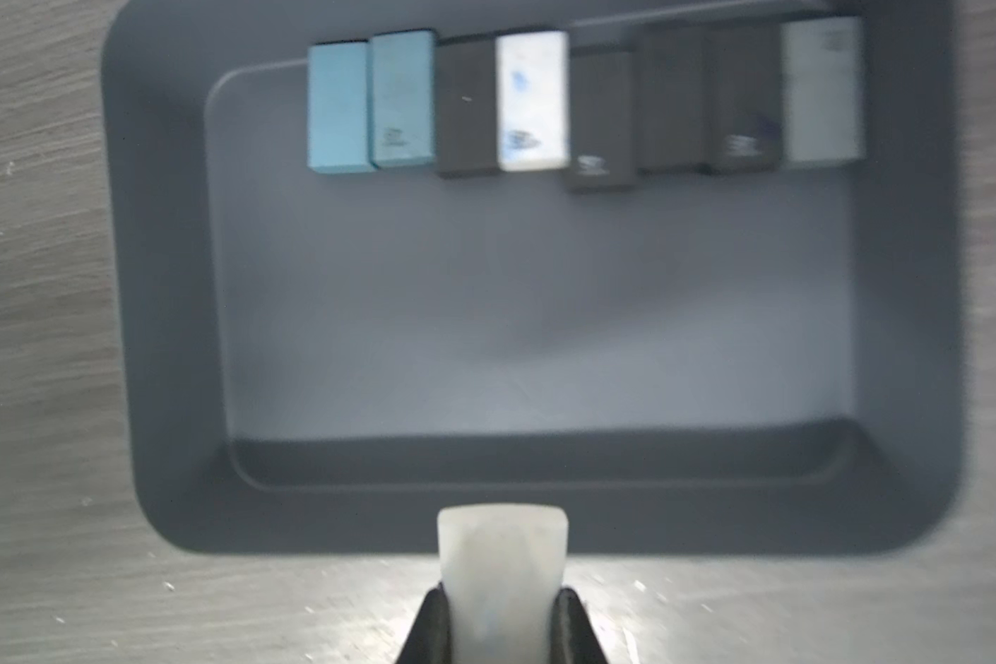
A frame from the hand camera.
If a divider were set up midway between the small blue eraser at [400, 52] and the dark eraser at [598, 70], which compartment would the small blue eraser at [400, 52] end up in, from the camera's view: left or right?
Options: left | right

left

Suppose the robot spins its wrist half a turn around the camera's viewing axis. Would the dark eraser at [598, 70] then appear right or left of the small blue eraser at [400, 52]?
Options: left | right

left

